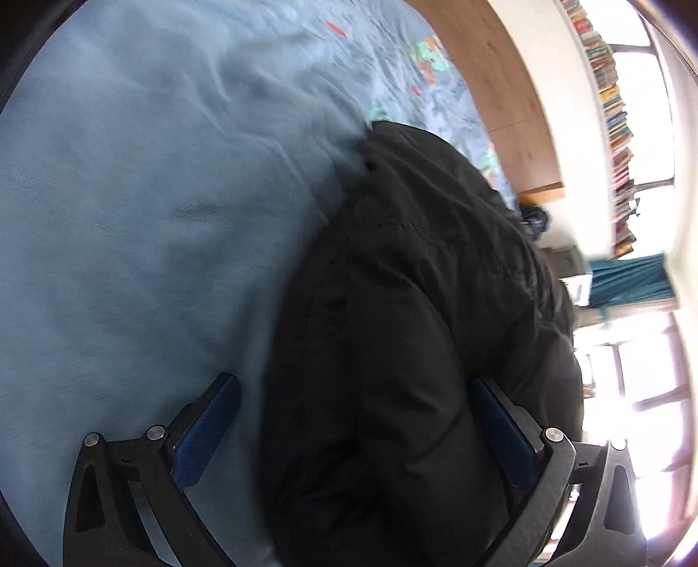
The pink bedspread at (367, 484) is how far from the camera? This image doesn't seem to have a pink bedspread in it.
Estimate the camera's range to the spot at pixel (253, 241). 4.1 in
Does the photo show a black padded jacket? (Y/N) Y
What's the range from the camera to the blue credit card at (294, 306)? No blue credit card in view, so I can't say.
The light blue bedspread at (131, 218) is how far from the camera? 2.5 in
